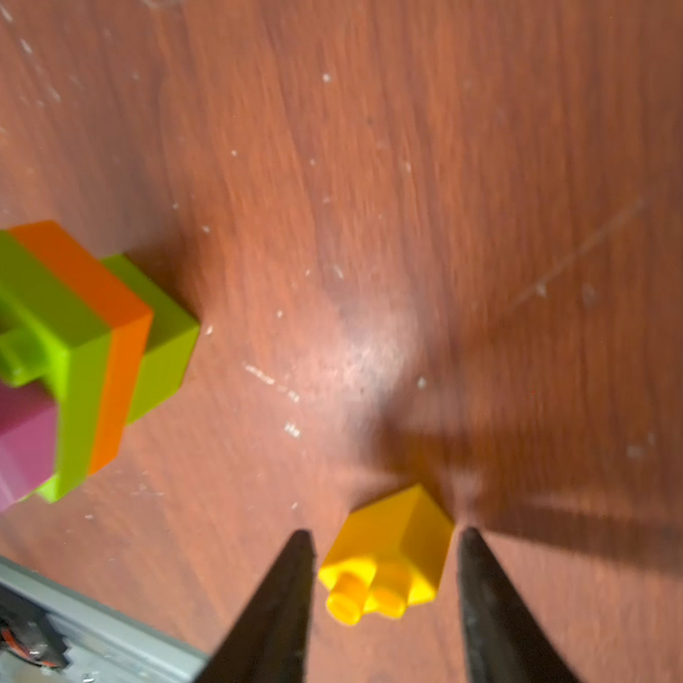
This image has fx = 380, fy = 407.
How far are the tips of the gripper jaws from the yellow lego brick at pixel 382,567?

0.8 cm.

